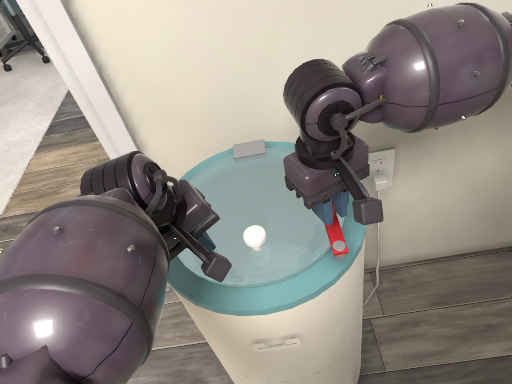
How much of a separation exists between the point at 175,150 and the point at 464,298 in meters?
0.886

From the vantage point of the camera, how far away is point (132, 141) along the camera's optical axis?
0.775 m

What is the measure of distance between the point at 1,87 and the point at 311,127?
2977 mm

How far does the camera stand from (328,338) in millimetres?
619

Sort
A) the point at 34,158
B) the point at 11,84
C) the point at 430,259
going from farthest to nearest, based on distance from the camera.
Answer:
the point at 11,84 > the point at 34,158 > the point at 430,259

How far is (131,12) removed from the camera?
0.617 meters

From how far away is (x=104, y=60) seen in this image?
67.0 cm

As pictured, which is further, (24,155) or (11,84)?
(11,84)

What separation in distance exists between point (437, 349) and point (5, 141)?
2.284 metres

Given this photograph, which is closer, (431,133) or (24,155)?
(431,133)

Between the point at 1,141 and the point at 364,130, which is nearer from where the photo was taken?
the point at 364,130

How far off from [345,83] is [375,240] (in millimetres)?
802

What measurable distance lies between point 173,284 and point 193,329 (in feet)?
2.234

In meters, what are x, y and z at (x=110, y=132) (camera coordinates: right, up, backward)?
(-0.286, 0.117, -0.756)

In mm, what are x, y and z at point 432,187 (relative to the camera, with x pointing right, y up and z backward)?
(438, 11, -955)

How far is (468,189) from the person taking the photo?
3.179ft

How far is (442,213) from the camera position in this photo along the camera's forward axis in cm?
102.9

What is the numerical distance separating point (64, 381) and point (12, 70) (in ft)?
10.713

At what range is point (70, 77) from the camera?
0.676 m

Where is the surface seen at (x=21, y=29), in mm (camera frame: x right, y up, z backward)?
(-1714, 1188, -2810)

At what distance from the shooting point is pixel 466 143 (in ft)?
2.823

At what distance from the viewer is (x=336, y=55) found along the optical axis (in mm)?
692

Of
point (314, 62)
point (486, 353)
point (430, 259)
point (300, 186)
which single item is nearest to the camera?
point (314, 62)
